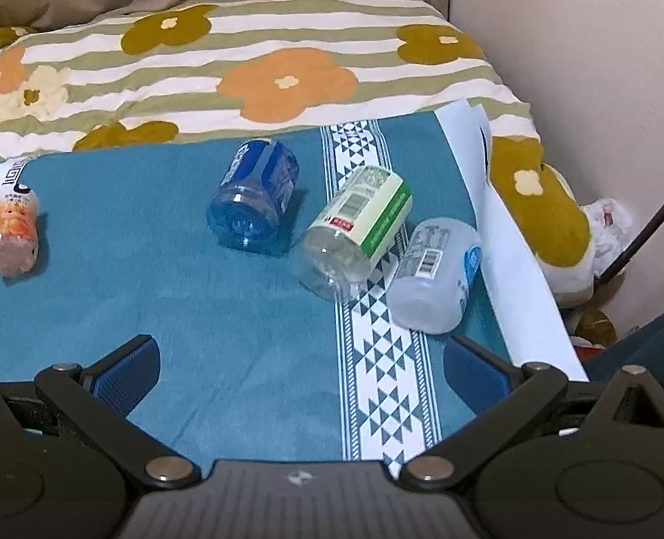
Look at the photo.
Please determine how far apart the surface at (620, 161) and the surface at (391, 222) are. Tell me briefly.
Roughly 63.8 centimetres in a straight line.

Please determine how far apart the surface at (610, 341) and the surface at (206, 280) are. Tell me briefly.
Roughly 80.1 centimetres in a straight line.

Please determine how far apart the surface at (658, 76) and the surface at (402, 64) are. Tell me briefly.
Roughly 54.9 centimetres in a straight line.

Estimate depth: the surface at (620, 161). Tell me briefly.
Looks like 70.4 centimetres.

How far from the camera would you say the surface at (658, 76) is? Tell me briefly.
Roughly 54.7 centimetres.

